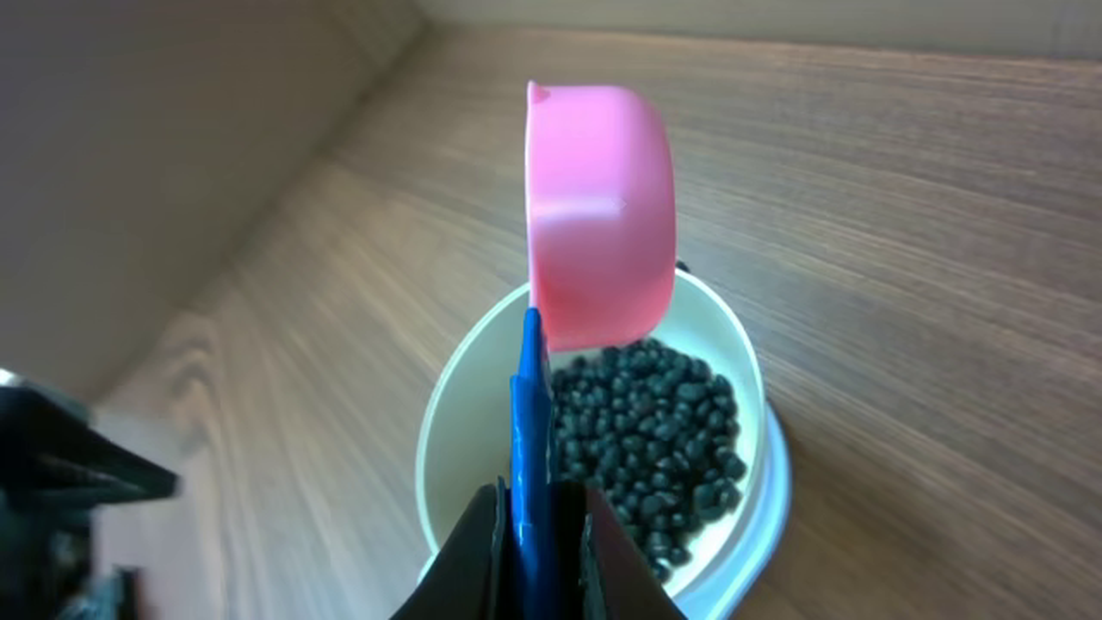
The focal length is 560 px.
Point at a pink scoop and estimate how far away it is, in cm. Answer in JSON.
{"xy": [598, 169], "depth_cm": 12.6}
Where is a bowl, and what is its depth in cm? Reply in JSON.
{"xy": [465, 424], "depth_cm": 30.0}
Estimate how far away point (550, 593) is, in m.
0.072
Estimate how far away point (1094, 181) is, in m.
0.273
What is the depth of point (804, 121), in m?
0.386
